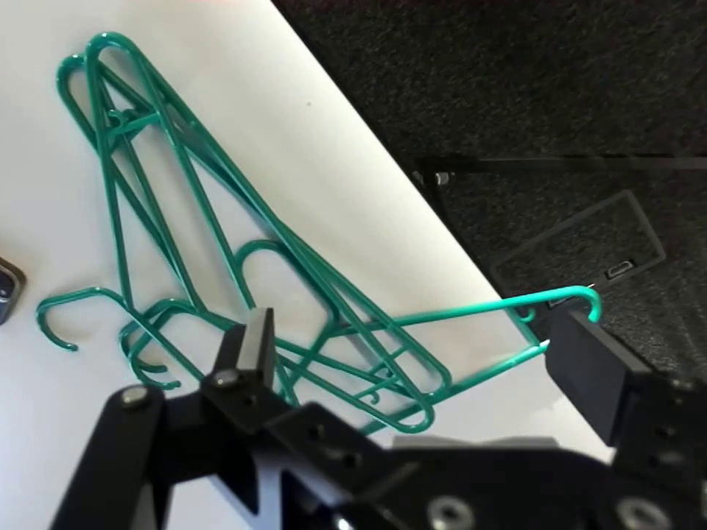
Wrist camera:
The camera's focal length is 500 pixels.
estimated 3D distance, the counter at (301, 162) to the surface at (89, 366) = 319 millimetres
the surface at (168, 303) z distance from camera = 453 millimetres
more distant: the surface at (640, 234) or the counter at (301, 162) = the surface at (640, 234)
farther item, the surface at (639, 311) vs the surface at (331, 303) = the surface at (639, 311)
